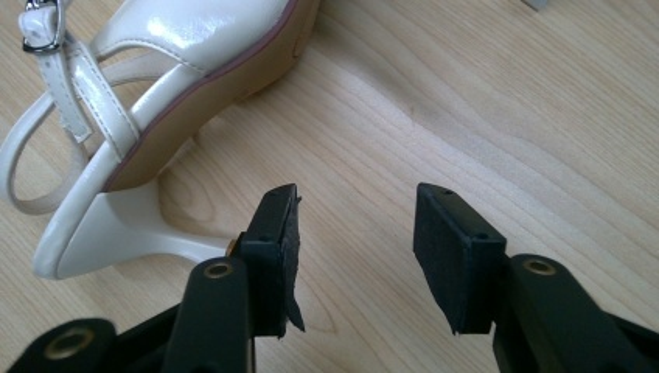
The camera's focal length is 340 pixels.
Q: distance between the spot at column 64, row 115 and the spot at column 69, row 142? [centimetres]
roughly 7.4 centimetres
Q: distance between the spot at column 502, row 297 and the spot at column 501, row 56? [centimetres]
roughly 14.4 centimetres
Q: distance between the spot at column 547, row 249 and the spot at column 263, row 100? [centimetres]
roughly 15.3 centimetres
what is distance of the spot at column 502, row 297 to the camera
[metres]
roughly 0.071 metres
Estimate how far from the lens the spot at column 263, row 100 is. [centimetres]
roughly 17.1 centimetres
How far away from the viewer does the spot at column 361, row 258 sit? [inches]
roughly 6.1 inches
